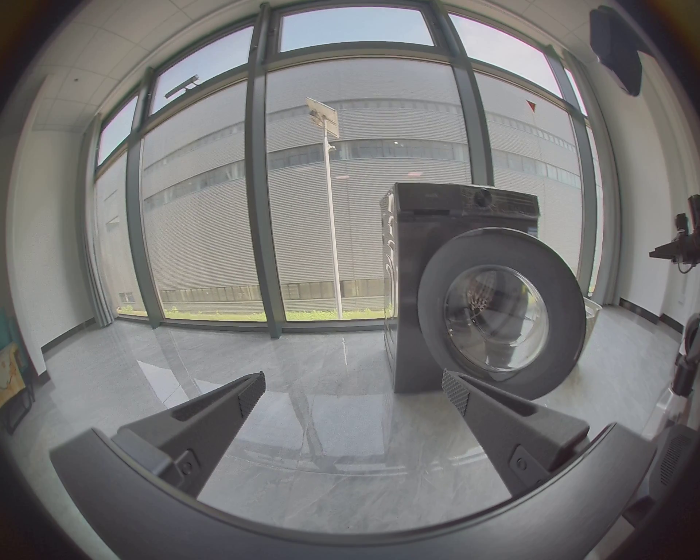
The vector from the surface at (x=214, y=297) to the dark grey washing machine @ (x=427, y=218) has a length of one hundred sixty-three centimetres.
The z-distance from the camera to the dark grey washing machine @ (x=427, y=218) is fifty-three centimetres.
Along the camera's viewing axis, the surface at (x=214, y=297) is one hundred thirty-seven centimetres out.
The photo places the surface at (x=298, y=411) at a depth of sixty-eight centimetres.
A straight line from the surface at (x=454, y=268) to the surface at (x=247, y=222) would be one hundred twenty-six centimetres long.
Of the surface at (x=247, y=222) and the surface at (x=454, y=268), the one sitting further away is the surface at (x=247, y=222).
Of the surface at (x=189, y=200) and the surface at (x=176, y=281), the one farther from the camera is the surface at (x=176, y=281).
